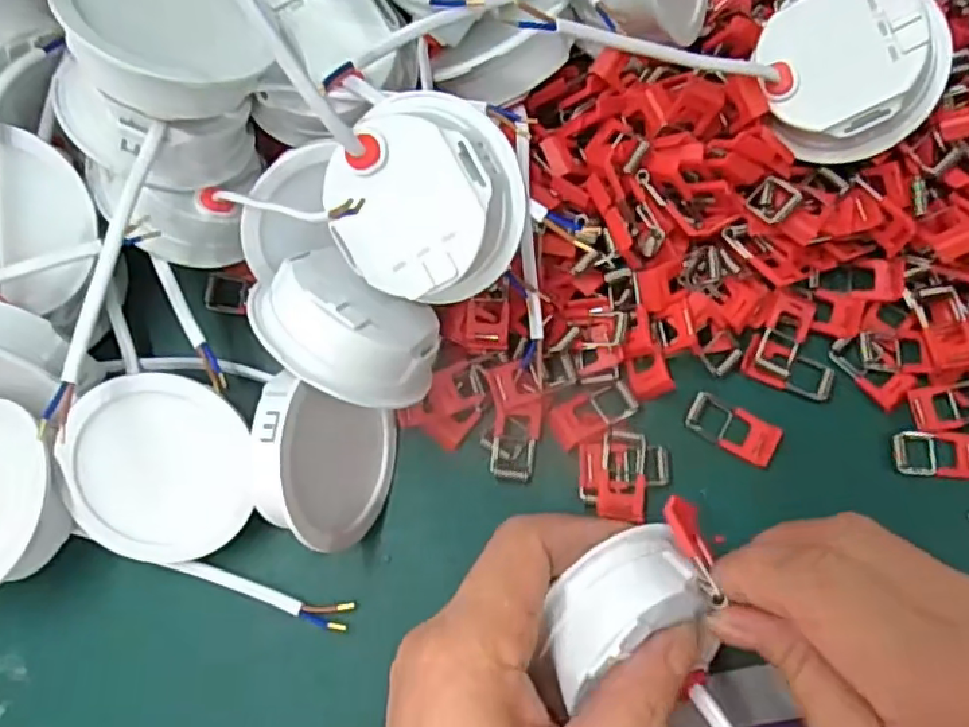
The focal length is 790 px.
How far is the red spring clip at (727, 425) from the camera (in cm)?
32.0
